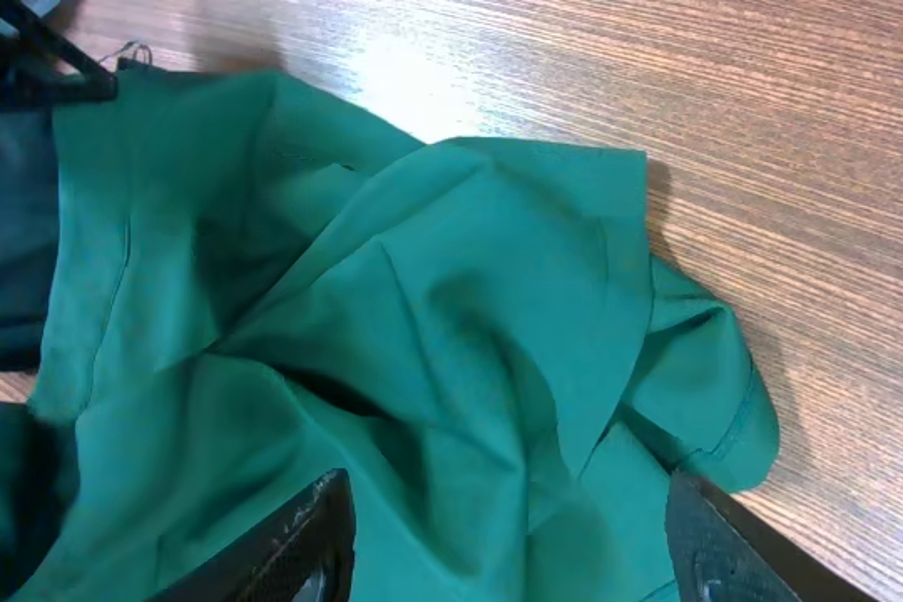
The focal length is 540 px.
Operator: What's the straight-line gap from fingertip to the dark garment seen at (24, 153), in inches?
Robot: Something like 16.4 inches.
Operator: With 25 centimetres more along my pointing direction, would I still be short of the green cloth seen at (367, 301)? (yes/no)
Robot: no
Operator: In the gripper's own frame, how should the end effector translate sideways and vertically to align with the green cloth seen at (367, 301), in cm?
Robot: It's 8.3 centimetres left and 4.8 centimetres down in the gripper's frame.
